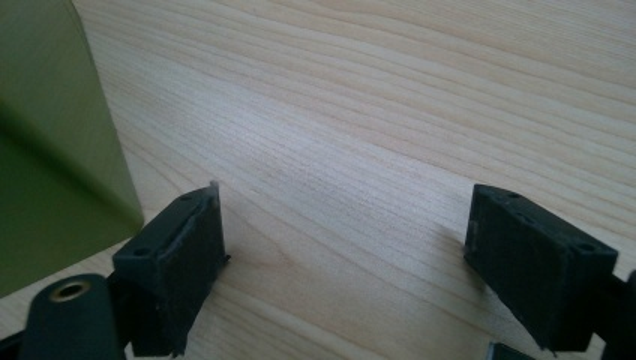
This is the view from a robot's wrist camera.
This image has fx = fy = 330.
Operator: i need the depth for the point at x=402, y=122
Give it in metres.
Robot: 0.157 metres.
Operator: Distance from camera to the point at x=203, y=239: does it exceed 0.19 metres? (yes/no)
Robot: No
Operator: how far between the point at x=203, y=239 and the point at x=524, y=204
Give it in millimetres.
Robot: About 84 millimetres apart.
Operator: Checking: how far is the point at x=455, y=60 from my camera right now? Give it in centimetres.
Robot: The depth is 16.9 centimetres.
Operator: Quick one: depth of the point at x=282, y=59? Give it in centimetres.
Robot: Depth: 17.9 centimetres.
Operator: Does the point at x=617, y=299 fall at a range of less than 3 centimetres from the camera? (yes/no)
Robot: No
